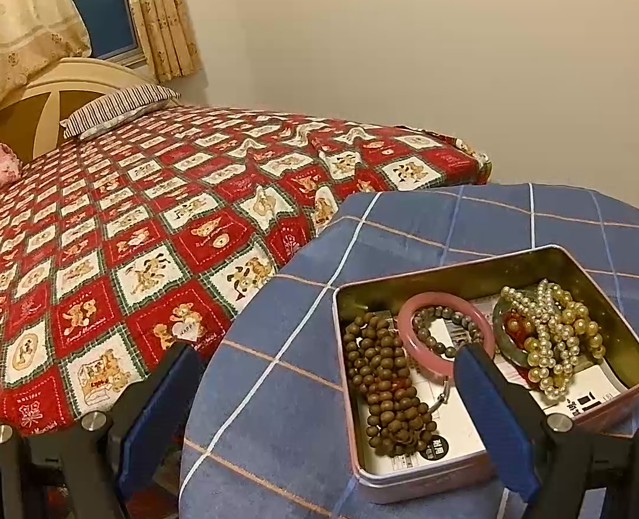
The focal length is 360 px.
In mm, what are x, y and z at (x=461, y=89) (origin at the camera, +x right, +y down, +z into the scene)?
(591, -703, 1308)

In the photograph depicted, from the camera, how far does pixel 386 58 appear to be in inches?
58.57

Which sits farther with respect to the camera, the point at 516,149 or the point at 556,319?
the point at 516,149

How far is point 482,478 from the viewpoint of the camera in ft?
0.539

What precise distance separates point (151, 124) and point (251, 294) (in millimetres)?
1257

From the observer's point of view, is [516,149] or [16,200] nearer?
[16,200]

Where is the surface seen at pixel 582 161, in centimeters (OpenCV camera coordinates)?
(99.0, -36.2, 106.5)

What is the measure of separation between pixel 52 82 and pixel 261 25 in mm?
1331

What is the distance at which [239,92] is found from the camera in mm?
2260

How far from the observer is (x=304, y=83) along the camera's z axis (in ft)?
6.454

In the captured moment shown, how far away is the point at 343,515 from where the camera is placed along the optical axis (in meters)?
0.170

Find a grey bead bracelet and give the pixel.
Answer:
(439, 316)

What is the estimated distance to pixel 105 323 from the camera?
337mm

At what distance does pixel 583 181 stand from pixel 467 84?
0.610 m

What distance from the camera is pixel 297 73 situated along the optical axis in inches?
77.25

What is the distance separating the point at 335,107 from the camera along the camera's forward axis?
1.904 metres

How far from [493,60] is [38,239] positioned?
5.068 feet

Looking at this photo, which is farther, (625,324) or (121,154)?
(121,154)
